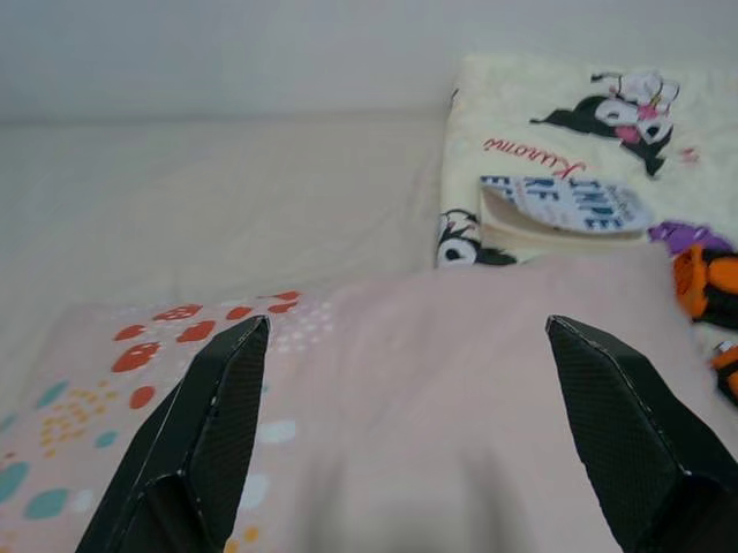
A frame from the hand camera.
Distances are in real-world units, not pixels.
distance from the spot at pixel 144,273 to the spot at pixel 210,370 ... 25 inches
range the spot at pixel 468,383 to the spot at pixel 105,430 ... 10 inches
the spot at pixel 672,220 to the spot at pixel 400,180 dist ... 15 inches
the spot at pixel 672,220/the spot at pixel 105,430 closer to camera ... the spot at pixel 105,430
